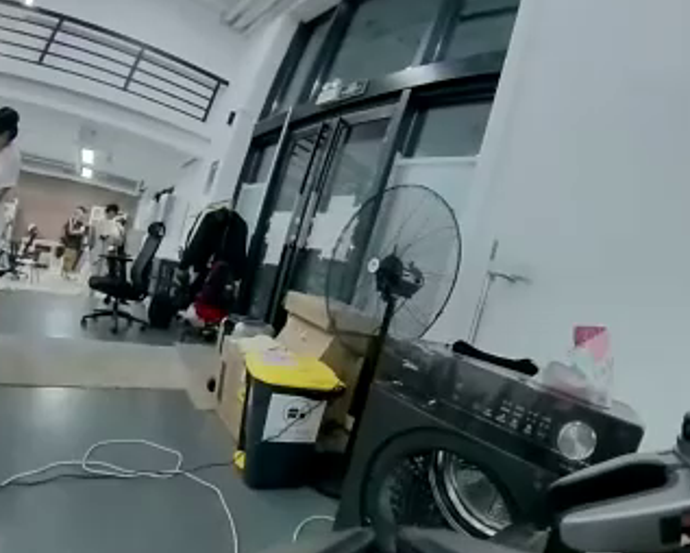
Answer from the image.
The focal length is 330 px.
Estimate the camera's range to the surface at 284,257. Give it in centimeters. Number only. 316
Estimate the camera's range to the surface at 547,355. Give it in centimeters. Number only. 111
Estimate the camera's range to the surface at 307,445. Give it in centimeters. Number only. 128
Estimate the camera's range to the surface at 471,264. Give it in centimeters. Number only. 146
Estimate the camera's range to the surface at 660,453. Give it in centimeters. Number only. 16
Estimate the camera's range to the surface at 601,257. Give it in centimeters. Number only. 107
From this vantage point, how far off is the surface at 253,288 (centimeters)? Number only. 363
